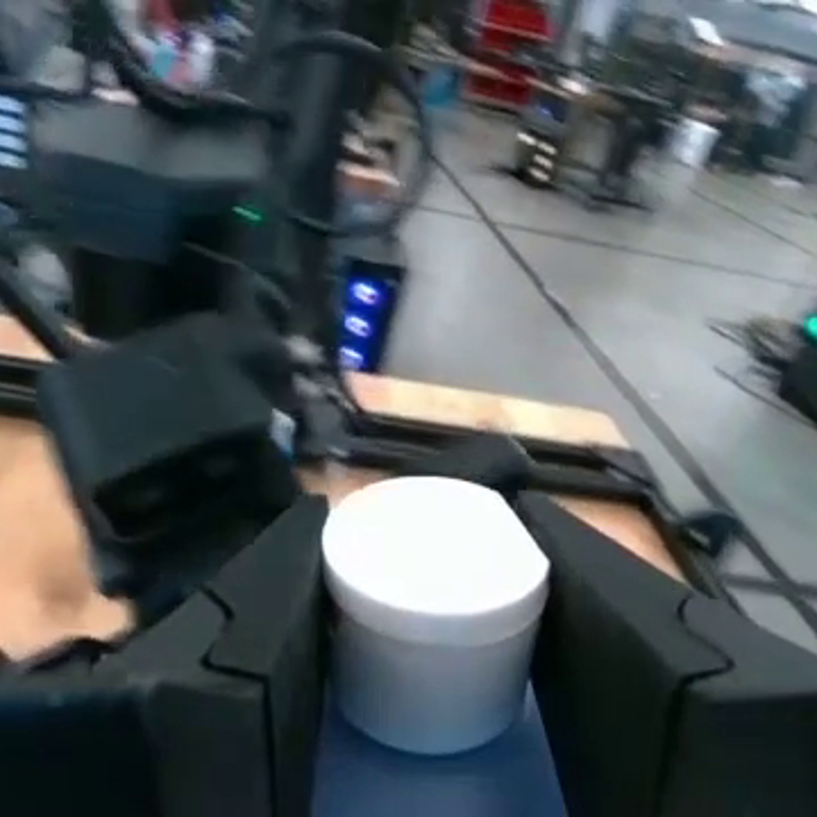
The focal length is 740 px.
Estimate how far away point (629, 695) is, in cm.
6.8
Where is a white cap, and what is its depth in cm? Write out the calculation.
Location: (436, 566)
Edge pixels: (325, 560), (545, 560)
Size in the image = 545 - 325 = 220 px
True size: about 2.6 cm
Distance from the camera = focal length * true size / size in the image = 740 * 2.6 / 220 = 8.7 cm
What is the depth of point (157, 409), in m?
0.174
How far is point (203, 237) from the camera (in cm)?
22.0
